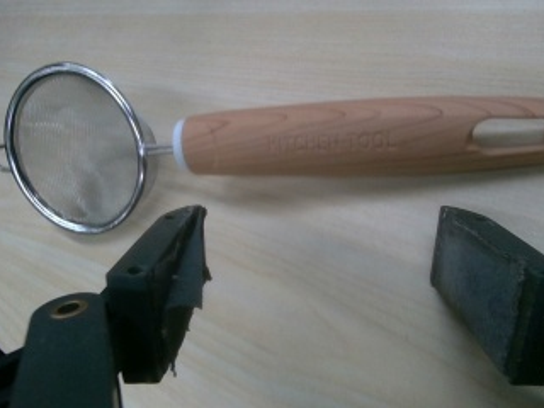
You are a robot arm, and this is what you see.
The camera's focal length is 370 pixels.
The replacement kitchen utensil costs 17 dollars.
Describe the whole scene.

A small mesh strainer with a metal rim and a brown wood-look handle lies on a pale wood-grain surface. Two dark gripper jaws reach in from the lower left and the right, with nothing held between them.

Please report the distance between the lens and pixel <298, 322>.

12.0 centimeters

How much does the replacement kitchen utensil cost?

The replacement kitchen utensil costs 17 dollars.

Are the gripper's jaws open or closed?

Open, with a wide gap

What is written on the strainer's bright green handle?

The handle is brown, not green; it reads "KITCHEN TOOL".

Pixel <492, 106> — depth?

10.2 centimeters

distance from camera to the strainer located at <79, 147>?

18.9 centimeters

